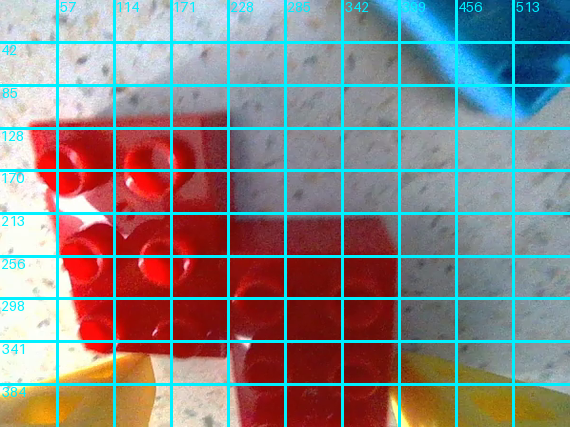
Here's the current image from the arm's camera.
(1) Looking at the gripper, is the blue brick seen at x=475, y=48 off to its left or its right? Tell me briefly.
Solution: Right, I think.
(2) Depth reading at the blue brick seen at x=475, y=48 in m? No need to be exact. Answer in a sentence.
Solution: The blue brick seen at x=475, y=48 sits about 0.05 meters away.
